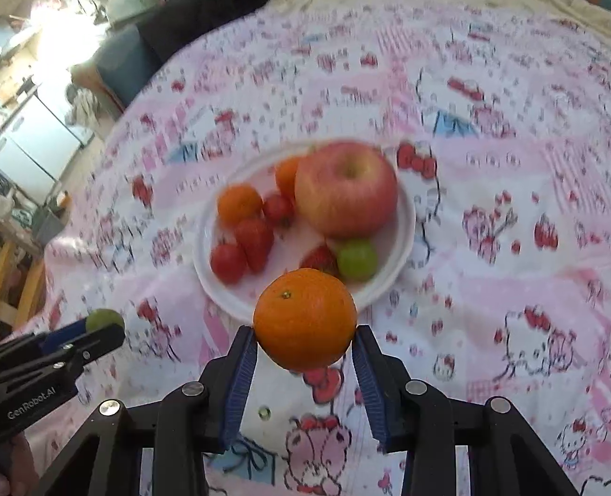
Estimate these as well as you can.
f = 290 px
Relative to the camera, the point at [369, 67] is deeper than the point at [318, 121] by 4.9 centimetres.
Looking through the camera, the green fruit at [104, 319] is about 17.1 centimetres away.
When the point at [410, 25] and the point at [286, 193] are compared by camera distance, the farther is the point at [410, 25].
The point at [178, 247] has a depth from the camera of 29.4 centimetres.
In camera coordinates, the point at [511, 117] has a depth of 24.6 centimetres.
